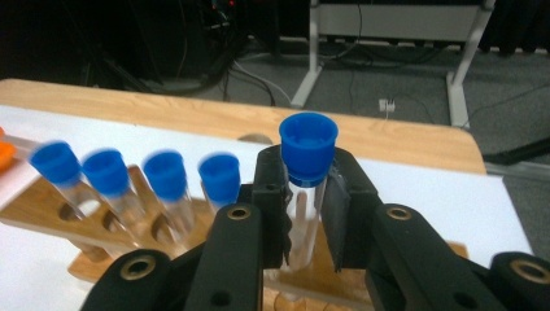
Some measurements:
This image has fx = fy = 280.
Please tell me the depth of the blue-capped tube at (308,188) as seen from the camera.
7.8 centimeters.
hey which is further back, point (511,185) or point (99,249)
Point (511,185).
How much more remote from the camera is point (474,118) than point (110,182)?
118.2 centimeters.
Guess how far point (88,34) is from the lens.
132.3 centimeters.
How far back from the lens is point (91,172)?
11.7 centimeters.
